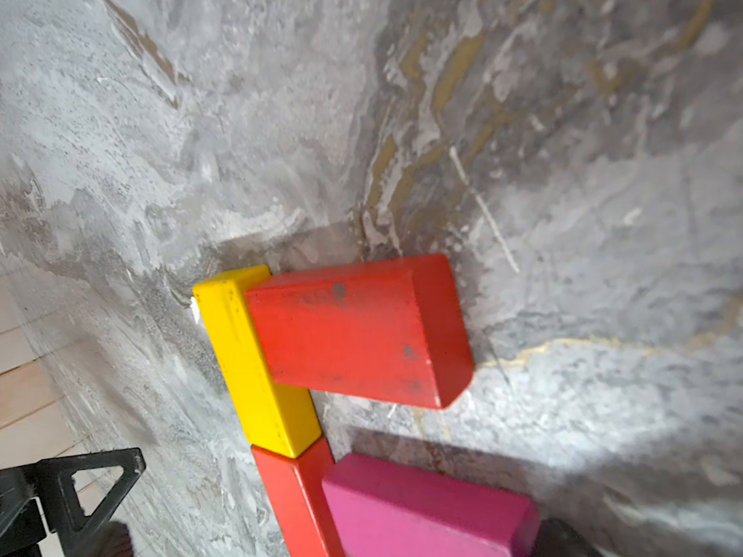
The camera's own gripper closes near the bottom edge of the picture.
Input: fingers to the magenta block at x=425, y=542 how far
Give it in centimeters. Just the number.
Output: 2.8
